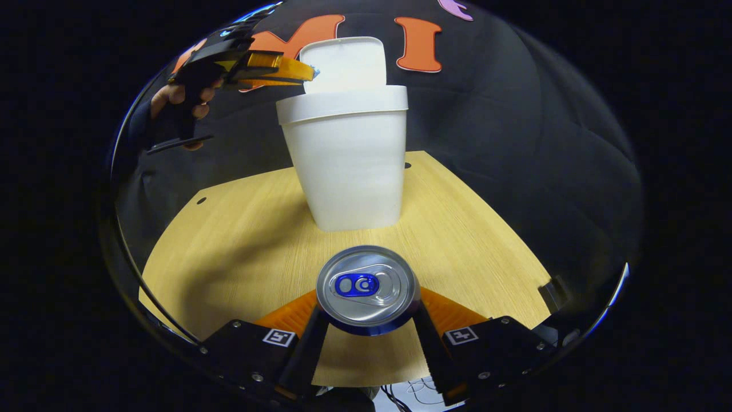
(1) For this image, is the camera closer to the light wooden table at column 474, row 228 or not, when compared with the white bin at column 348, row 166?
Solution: No.
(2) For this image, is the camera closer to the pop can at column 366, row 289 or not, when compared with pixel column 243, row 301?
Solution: Yes.
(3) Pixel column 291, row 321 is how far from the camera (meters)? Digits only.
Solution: 0.086
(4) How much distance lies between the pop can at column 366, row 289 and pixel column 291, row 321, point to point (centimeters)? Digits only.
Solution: 5.4
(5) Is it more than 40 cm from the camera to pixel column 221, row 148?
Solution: Yes.
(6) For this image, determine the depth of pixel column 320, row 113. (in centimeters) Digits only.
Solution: 19.4
